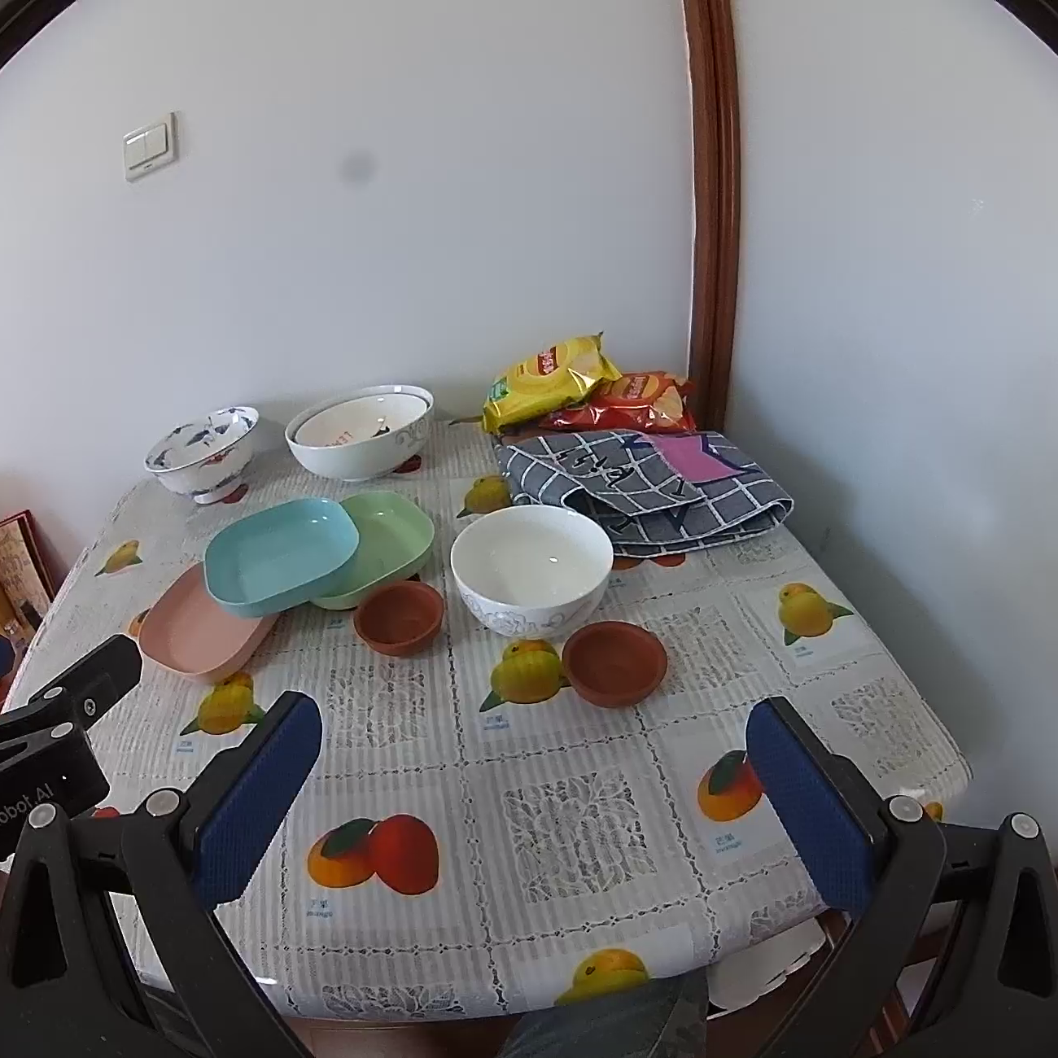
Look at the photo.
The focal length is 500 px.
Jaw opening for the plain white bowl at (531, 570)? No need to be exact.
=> I'd put it at 12 cm.
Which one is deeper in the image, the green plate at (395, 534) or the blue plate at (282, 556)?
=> The green plate, I'd say.
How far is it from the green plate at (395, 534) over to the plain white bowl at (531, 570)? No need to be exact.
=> 16 cm or so.
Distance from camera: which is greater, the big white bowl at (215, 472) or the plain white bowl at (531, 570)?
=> The more distant is the big white bowl.
